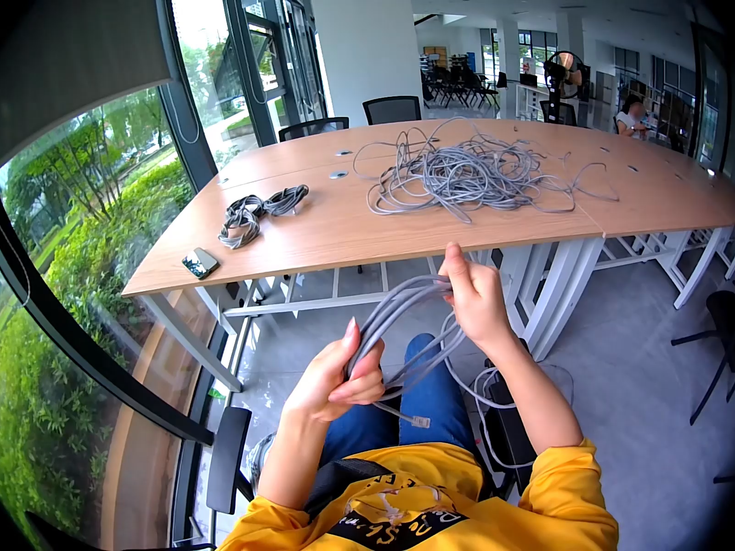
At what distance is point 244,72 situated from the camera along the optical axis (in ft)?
6.185

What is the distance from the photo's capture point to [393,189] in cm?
77.8

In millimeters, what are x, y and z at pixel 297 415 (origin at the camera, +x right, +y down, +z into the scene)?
(-69, 138, 249)

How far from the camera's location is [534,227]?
59.2cm

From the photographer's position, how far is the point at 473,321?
0.245m

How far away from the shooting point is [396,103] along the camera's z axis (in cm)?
205.8

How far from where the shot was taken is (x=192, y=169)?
1.207 metres

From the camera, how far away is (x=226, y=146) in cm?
300.8

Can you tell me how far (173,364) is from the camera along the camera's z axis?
1.170 meters

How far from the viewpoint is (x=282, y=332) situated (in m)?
1.588

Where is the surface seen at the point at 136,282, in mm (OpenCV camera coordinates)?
(-709, 22, 655)

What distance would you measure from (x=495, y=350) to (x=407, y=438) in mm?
383

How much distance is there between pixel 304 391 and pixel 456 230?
1.661ft

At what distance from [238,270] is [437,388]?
521 mm

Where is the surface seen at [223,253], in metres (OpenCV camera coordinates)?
(-0.387, -0.061, 0.693)

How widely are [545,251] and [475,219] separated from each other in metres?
0.608

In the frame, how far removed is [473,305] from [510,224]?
469 mm

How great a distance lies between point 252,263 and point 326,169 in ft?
1.800
